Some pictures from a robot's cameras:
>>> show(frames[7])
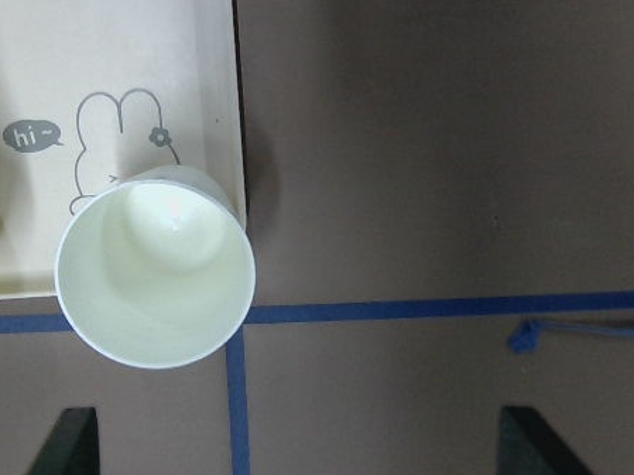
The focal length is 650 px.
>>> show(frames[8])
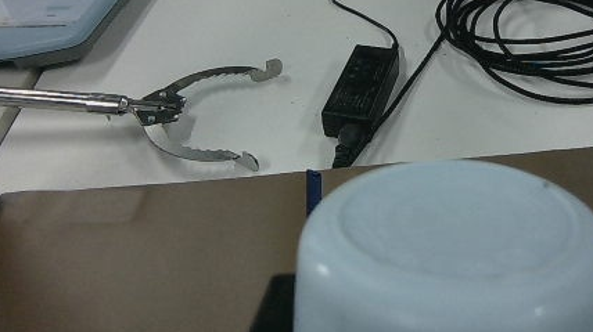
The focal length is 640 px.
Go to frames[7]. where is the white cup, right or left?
left
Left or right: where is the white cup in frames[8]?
right
